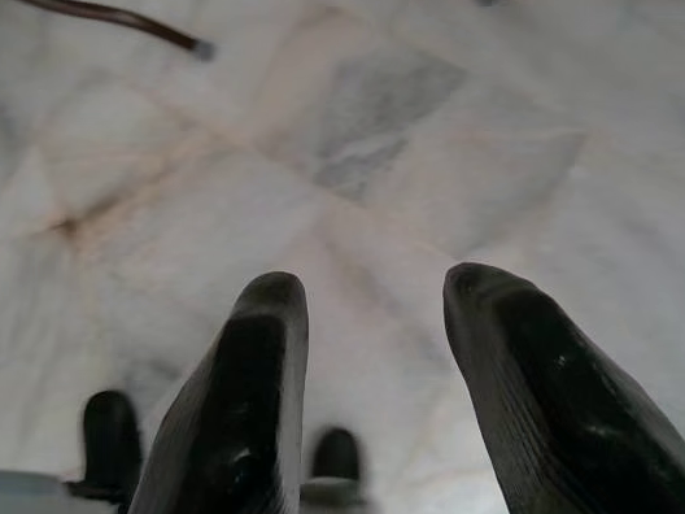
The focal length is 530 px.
Given the surface at x=374, y=256 and the surface at x=655, y=57, return the one closer to the camera.
Answer:
The surface at x=374, y=256.
Given the surface at x=7, y=118 and the surface at x=602, y=277, return the one closer to the camera.
Answer:
The surface at x=602, y=277.
How much is the distance from the surface at x=7, y=118 to the surface at x=129, y=133?
Answer:
21.3 cm.
The surface at x=129, y=133 — depth?
Answer:
77.0 cm.
I'm wondering how far the surface at x=86, y=83 is from the surface at x=374, y=256.
Answer:
53.2 cm.
dist the surface at x=655, y=57 to the surface at x=602, y=277?
Answer:
41.1 cm.
